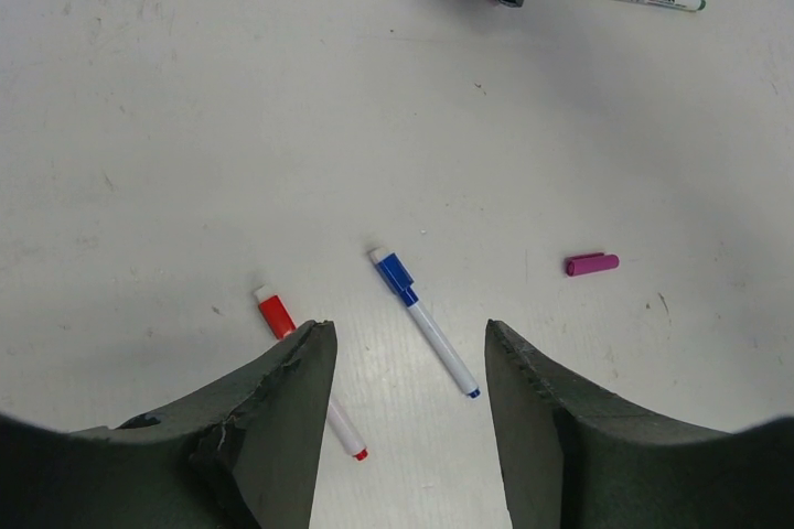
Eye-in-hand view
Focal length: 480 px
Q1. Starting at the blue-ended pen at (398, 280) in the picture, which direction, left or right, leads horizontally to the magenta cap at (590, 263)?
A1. right

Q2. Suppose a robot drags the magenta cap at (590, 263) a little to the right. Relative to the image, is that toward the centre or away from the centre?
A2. away from the centre

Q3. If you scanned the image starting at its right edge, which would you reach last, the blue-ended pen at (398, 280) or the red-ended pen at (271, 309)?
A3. the red-ended pen

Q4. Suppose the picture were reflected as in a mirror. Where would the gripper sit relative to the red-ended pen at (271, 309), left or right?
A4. left

